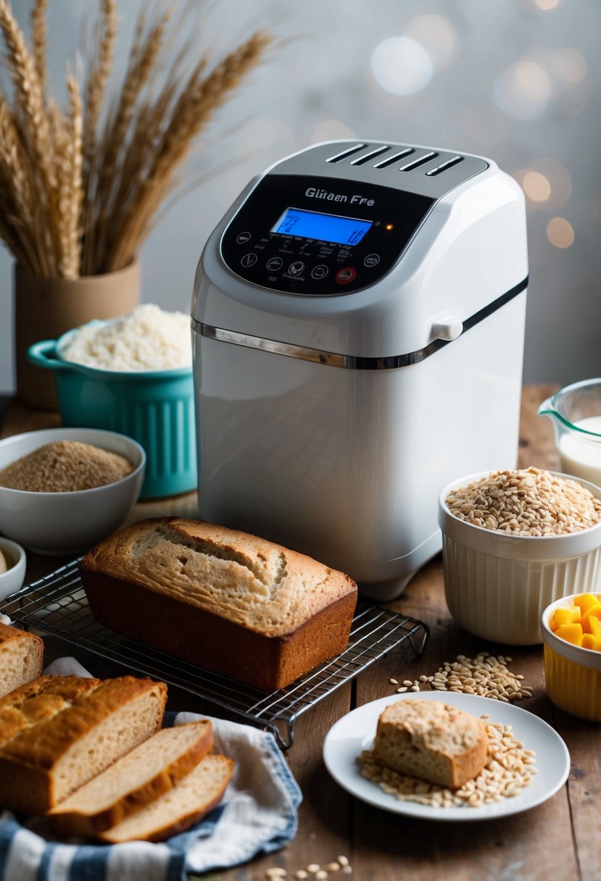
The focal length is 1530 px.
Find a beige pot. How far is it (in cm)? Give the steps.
Location: (61, 318)
Edge pixels: (17, 394), (135, 260)
Span in pixels = sqrt((135 - 17)^2 + (394 - 260)^2) = 179 px
Physical span: about 16.9 cm
Depth = focal length * physical span / span in pixels = 1530 * 16.9 / 179 = 144.5 cm
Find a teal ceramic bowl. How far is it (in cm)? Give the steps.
Location: (131, 411)
Edge pixels: (36, 343), (195, 459)
Span in pixels = sqrt((195 - 36)^2 + (459 - 343)^2) = 197 px
Physical span: about 16.6 cm
Depth = focal length * physical span / span in pixels = 1530 * 16.6 / 197 = 128.9 cm
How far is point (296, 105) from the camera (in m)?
1.886
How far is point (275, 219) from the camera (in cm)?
111.0
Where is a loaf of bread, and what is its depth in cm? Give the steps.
Location: (220, 599)
Edge pixels: (80, 565), (347, 631)
Span in pixels = sqrt((347 - 80)^2 + (631 - 565)^2) = 275 px
Physical span: about 18.6 cm
Depth = focal length * physical span / span in pixels = 1530 * 18.6 / 275 = 103.5 cm
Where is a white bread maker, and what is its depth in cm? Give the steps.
Location: (358, 349)
Edge pixels: (312, 553), (404, 145)
Span in pixels = sqrt((404 - 312)^2 + (553 - 145)^2) = 418 px
Physical span: about 29.9 cm
Depth = focal length * physical span / span in pixels = 1530 * 29.9 / 418 = 109.4 cm
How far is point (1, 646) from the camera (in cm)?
100.0
